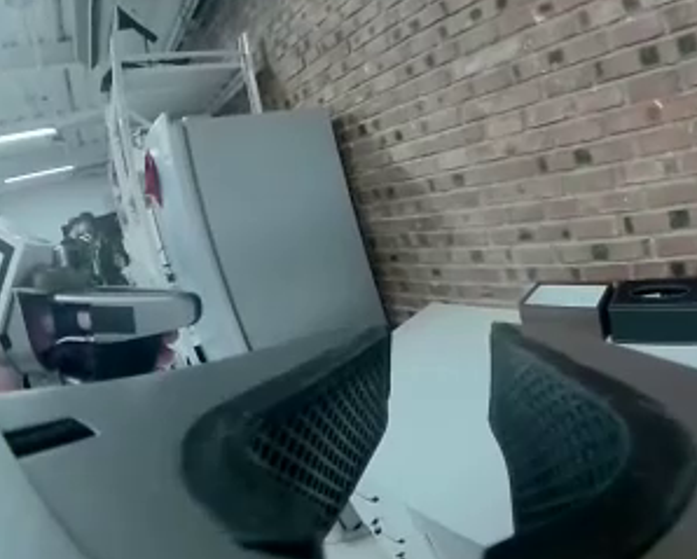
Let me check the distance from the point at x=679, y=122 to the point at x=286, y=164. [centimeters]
104.8cm.

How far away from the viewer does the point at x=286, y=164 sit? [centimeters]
107.8cm.

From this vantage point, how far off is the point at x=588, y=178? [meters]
0.635m.

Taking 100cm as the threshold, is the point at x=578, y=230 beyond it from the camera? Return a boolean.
False

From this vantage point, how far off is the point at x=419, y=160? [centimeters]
99.8cm.

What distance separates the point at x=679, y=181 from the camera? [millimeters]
485mm.

